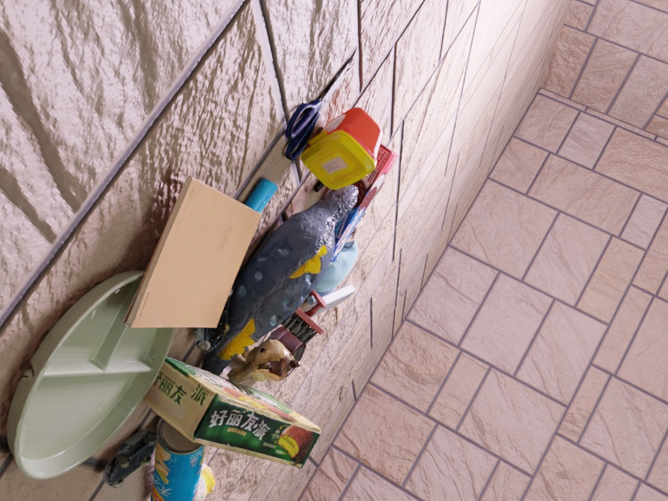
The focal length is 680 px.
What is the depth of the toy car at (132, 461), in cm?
84.7
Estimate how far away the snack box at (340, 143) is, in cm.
90.2
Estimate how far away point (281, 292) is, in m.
0.896
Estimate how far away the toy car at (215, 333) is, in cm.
85.9
